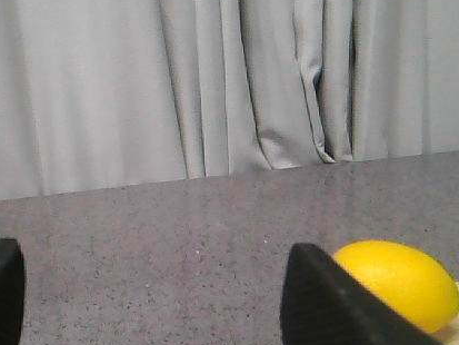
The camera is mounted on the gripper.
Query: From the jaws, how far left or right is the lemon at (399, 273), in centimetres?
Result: 16 centimetres to the right.
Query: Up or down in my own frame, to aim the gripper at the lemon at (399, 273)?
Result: Down.
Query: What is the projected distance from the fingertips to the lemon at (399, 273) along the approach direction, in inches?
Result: 8 inches.
